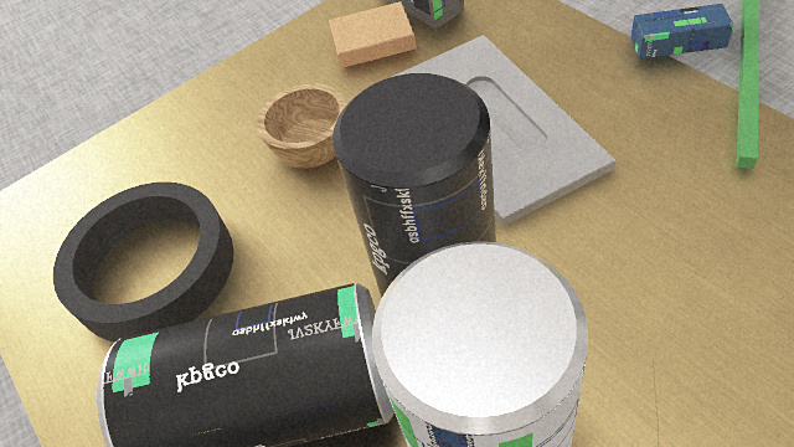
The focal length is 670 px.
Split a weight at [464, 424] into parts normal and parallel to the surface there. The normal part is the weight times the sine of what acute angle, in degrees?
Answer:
45
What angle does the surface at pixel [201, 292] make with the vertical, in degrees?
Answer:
0
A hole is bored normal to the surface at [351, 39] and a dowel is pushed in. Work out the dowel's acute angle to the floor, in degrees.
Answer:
90
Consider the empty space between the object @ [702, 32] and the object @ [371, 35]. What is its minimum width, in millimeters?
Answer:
152
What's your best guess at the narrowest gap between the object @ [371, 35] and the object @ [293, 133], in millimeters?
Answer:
46
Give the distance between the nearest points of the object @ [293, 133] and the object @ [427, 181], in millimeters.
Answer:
80
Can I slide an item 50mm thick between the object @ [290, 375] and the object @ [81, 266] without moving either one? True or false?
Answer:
false
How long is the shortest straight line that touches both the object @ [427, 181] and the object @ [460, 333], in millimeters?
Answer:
22
